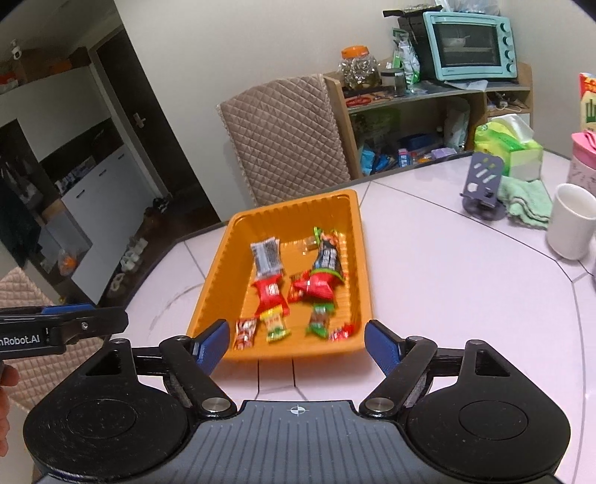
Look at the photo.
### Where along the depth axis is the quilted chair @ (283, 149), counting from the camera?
Roughly 1057 mm.

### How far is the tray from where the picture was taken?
Roughly 400 mm.

